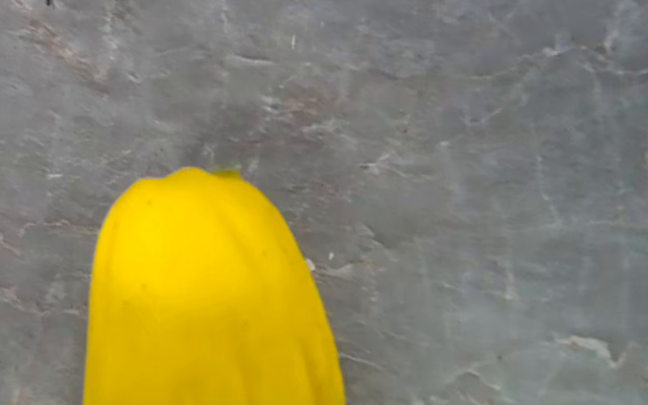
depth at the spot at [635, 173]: 16.2 cm
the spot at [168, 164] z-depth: 14.3 cm
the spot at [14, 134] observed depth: 13.6 cm
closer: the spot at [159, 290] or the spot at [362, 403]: The spot at [159, 290]
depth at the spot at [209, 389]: 9.4 cm
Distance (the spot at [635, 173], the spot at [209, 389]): 12.1 cm
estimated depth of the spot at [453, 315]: 15.4 cm
